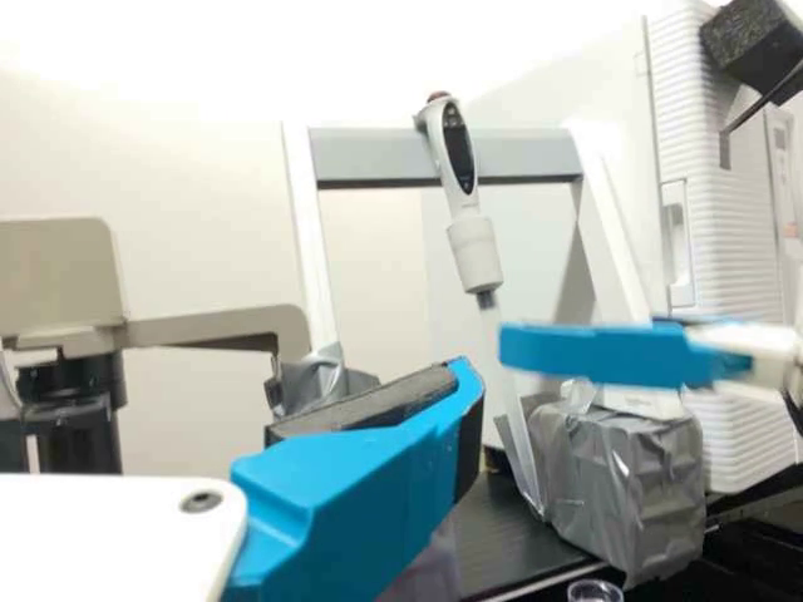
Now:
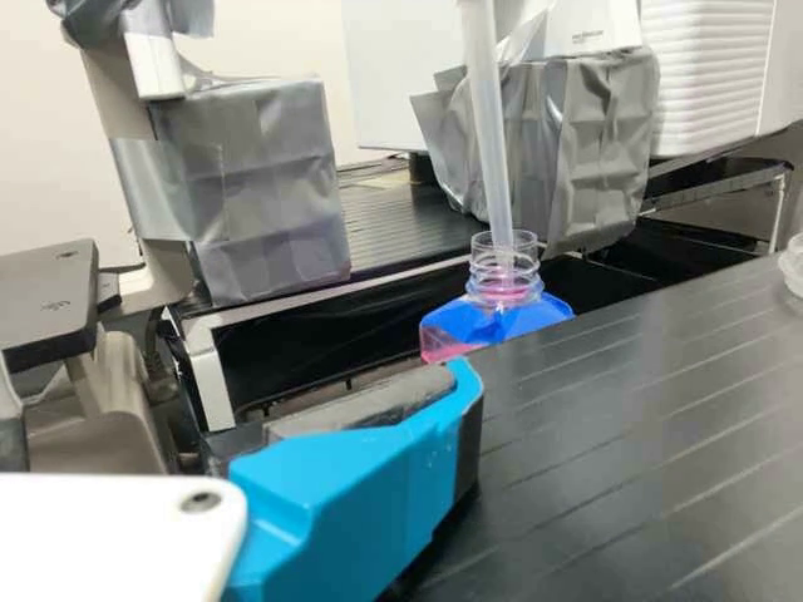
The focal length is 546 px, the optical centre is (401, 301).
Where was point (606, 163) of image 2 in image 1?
[668, 502]
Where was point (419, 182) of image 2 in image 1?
[496, 470]
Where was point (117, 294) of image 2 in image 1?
out of view
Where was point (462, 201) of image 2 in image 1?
[542, 512]
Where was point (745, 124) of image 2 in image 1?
[784, 457]
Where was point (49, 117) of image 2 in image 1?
[177, 389]
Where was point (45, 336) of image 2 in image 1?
out of view
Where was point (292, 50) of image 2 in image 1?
[377, 332]
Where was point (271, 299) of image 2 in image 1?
out of view
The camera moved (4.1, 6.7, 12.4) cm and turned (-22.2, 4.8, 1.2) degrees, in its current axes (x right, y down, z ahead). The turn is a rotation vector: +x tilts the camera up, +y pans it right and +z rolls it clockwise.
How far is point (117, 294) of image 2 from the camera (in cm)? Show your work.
Match in image 1: out of view, so can't triangulate
Depth ≈ 30.7 cm
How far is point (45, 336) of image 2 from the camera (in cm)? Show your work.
Match in image 1: out of view, so can't triangulate
Depth ≈ 23.9 cm
